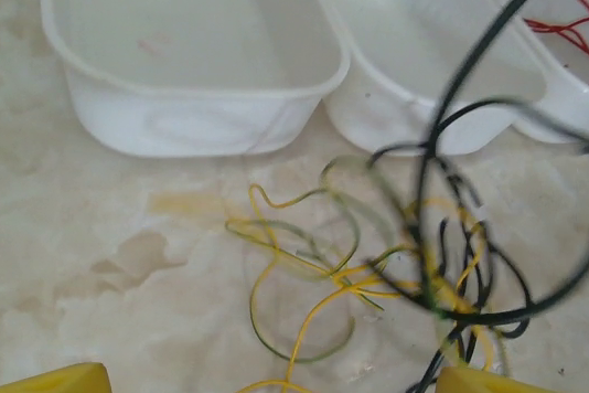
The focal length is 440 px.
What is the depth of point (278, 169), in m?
0.278
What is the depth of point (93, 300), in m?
0.203
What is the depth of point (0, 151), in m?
0.230
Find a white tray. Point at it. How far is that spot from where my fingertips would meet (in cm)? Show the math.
Where the fingertips would meet: at (273, 387), depth ≈ 9.4 cm
White tray: at (192, 56), depth ≈ 30.7 cm
Ahead = object depth − fingertip depth = 30.7 − 9.4 = 21.3 cm
Right of the fingertips ≈ -5.5 cm
Down from the fingertips ≈ -15.6 cm
Distance = √(ahead² + right² + down²) = √(21.3² + (-5.5)² + (-15.6)²) = 27.0 cm
